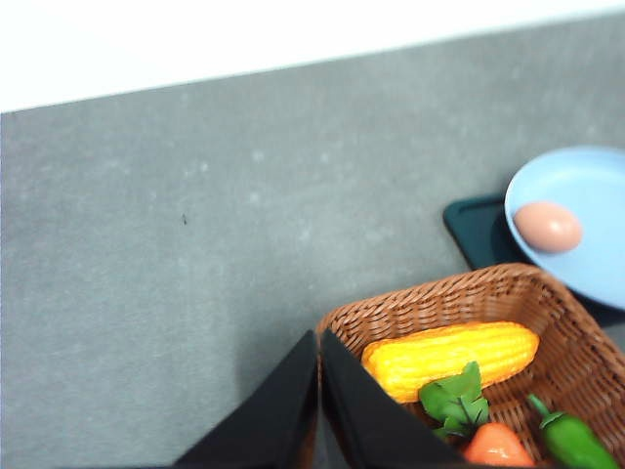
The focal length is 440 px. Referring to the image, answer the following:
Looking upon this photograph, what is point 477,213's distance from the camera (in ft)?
1.57

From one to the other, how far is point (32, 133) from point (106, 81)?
0.406 feet

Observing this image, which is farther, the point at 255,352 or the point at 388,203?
the point at 388,203

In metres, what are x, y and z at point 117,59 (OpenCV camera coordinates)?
(-0.291, -0.245, 0.626)

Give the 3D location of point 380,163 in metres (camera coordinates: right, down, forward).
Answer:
(0.068, -0.086, 0.543)

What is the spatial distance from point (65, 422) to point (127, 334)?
0.262ft

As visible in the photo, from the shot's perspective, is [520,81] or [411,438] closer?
[411,438]

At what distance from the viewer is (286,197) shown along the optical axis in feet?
1.66

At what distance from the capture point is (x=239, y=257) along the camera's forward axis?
17.70 inches

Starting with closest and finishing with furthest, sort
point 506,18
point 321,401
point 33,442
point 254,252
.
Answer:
point 321,401
point 33,442
point 254,252
point 506,18

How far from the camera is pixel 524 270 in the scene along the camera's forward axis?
352mm

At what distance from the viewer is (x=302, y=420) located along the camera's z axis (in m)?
0.09

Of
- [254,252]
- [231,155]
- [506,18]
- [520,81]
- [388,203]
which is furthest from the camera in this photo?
[506,18]

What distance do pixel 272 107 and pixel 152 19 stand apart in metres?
0.20

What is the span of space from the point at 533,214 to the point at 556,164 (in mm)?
108

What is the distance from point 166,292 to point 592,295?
0.38 meters

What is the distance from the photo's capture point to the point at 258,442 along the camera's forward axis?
7.3 centimetres

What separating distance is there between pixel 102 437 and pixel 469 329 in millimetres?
286

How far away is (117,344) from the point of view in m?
0.39

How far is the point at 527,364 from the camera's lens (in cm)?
35.7

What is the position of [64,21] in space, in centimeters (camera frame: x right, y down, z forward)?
(-33.4, -27.4, 57.1)

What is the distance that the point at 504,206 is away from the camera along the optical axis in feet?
1.60
